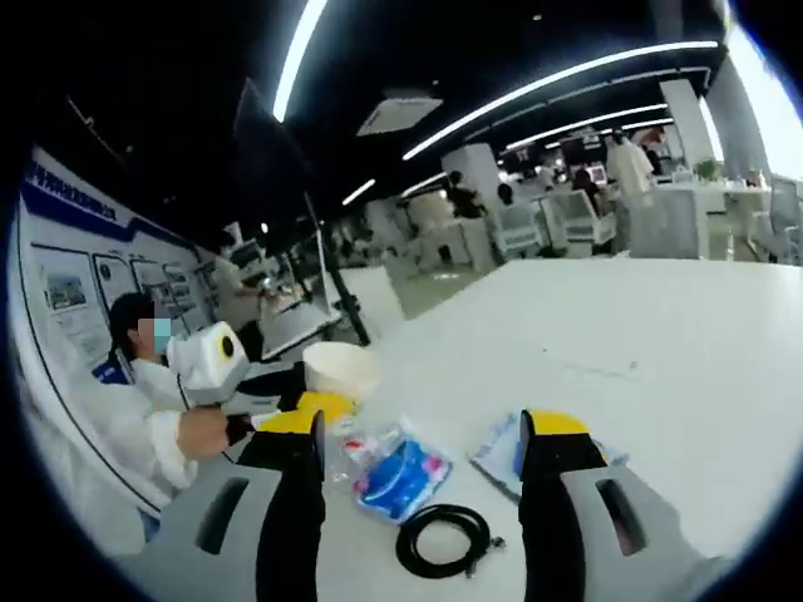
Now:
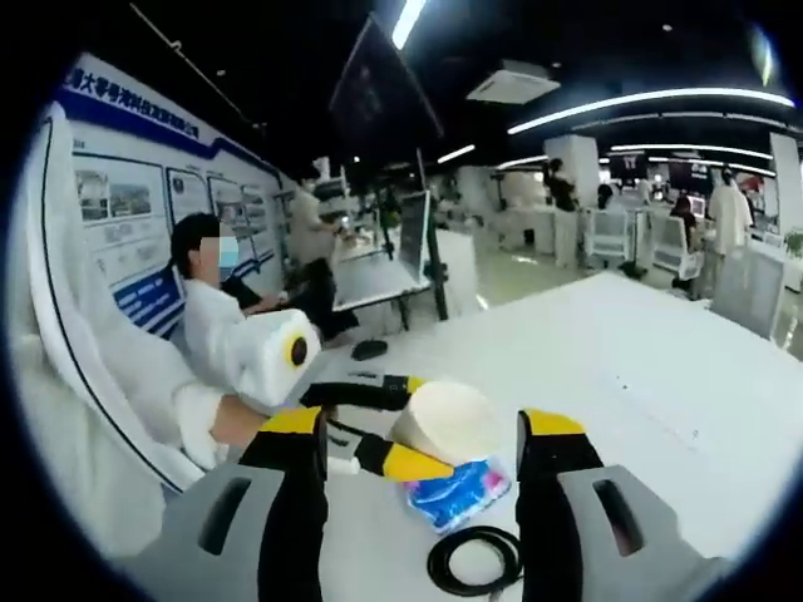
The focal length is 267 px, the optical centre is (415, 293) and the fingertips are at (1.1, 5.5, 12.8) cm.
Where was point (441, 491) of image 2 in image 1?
[386, 484]
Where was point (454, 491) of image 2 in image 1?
[399, 481]
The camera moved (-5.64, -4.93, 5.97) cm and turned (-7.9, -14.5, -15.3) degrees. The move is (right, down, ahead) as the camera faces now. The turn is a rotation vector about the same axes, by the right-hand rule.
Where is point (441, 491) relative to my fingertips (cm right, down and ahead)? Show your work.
In image 1: (386, 484)
Lens distortion: too large to triangulate
Estimated depth ~ 27.8 cm
Right of the camera ~ 3.4 cm
Down from the camera ~ 26.1 cm
From the fingertips = (right, down, depth) - fingertips = (3.4, 26.1, 27.8) - (1.1, 5.5, 12.8) = (2.3, 20.6, 15.0) cm
Between the fingers? no
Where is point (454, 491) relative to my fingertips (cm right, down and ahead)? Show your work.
In image 1: (399, 481)
Lens distortion: too large to triangulate
Estimated depth ~ 27.7 cm
Right of the camera ~ 5.2 cm
Down from the camera ~ 26.1 cm
From the fingertips = (right, down, depth) - fingertips = (5.2, 26.1, 27.7) - (1.1, 5.5, 12.8) = (4.1, 20.6, 14.9) cm
Between the fingers? no
